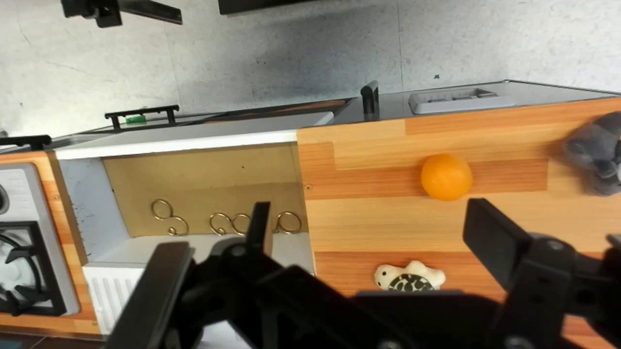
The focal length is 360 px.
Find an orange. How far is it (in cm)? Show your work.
Location: (445, 175)
Edges: (421, 177), (471, 177)
Size in the image = 471 − 421 = 50 px
Real size ≈ 4.4 cm
Depth = focal length × real size ÷ size in the image = 360 × 4.4 ÷ 50 = 31.7 cm
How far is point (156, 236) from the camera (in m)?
0.552
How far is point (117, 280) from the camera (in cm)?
48.0
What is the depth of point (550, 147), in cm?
30.6
